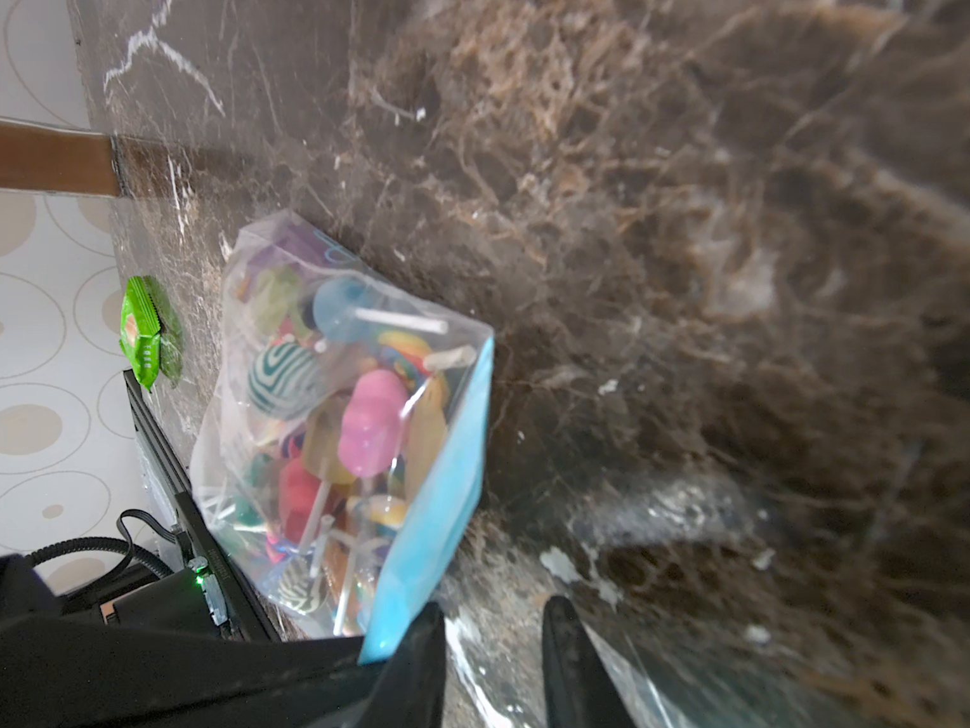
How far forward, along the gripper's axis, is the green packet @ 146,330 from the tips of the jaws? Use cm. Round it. 24 cm.
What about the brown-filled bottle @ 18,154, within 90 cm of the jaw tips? yes
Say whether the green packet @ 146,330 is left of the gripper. yes
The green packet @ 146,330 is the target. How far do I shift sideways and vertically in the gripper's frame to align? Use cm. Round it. 27 cm to the left, 3 cm down.
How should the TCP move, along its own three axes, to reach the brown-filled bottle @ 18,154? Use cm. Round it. 31 cm to the left, 9 cm up, 24 cm forward.
